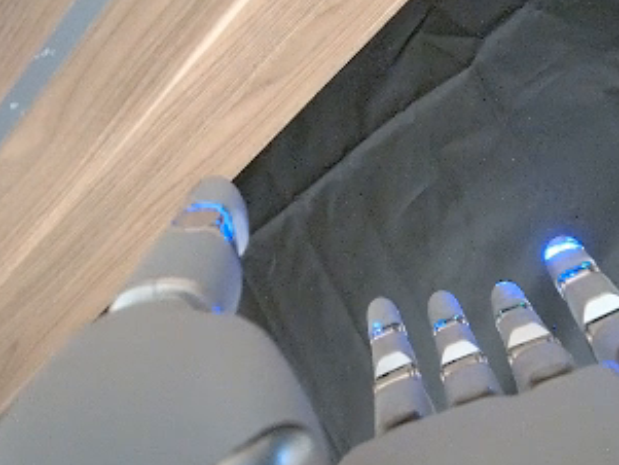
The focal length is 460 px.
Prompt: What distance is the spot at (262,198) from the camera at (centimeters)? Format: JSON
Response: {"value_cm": 67.1}

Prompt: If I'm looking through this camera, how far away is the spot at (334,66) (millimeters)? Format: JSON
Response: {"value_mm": 574}

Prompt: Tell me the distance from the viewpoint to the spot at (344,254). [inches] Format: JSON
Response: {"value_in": 24.4}

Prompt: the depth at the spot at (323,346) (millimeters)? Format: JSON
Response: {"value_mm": 617}

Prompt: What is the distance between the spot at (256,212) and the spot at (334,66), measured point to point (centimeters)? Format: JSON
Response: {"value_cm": 21.4}

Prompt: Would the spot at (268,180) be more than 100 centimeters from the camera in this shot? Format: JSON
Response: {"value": false}

